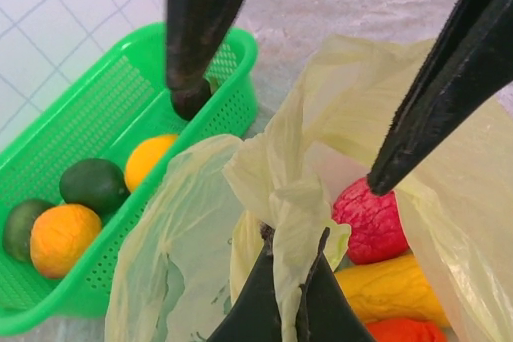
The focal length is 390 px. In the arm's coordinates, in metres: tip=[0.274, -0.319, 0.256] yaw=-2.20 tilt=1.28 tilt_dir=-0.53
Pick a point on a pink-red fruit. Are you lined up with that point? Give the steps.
Pink-red fruit: at (371, 221)
Going straight down, the gripper lands at: (290, 250)
Offset right in the picture: about -0.003 m
Offset up in the picture: about 0.114 m
Picture right, in the arm's axes = (cos(yaw), sin(yaw)) = (cos(-2.20), sin(-2.20)) = (-0.589, -0.808)
Picture up, in the arm's axes = (-sin(yaw), cos(yaw)) = (0.808, -0.589)
Move = offset right * picture right + offset up * picture up = -0.003 * (-0.589, -0.808) + 0.114 * (0.808, -0.589) = (0.094, -0.065) m
New position = tip + move = (0.274, -0.319) + (0.094, -0.065) = (0.368, -0.384) m
Distance to move = sqrt(0.094^2 + (-0.065)^2) = 0.114 m
Lined up (within 0.02 m)? 0.114 >= 0.02, so no
